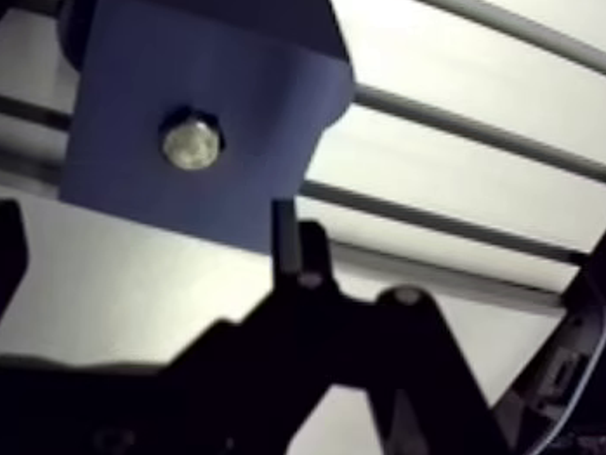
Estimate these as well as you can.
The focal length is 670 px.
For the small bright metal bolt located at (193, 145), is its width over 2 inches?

no

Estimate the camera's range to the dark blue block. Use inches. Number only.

7.4

